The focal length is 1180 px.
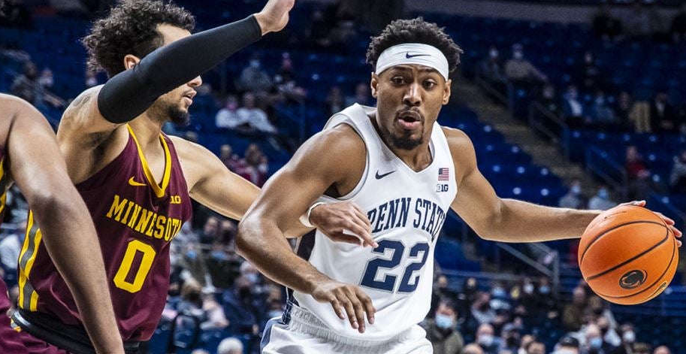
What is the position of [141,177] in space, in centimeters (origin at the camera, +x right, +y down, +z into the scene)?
(-72, 0, 423)

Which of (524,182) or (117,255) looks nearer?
(117,255)

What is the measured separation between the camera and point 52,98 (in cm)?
1362

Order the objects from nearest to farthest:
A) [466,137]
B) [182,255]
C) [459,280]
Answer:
[466,137]
[182,255]
[459,280]

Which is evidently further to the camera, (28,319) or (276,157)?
(276,157)

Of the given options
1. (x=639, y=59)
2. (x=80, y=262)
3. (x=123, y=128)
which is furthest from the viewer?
(x=639, y=59)

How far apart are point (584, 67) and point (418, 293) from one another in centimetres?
1674

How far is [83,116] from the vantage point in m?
3.85

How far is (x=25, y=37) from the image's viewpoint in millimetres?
16052

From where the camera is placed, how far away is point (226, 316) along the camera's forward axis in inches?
411

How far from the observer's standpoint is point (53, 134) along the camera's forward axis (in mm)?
3137

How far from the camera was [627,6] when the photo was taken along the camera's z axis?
75.4ft

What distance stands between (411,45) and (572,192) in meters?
12.1

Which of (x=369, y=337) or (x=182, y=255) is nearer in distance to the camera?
(x=369, y=337)

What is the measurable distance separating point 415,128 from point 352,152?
0.29 m

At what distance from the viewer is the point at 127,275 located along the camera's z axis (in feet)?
13.8

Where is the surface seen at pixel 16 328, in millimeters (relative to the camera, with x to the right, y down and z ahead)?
(-1158, 538, 4186)

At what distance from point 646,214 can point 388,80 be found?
1244mm

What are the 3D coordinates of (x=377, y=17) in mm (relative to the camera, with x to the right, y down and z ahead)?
(639, -2944, 21875)

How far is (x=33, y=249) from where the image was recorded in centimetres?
421

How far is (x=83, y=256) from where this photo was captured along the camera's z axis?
119 inches

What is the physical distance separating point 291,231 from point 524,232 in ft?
3.91

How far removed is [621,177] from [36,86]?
9096mm
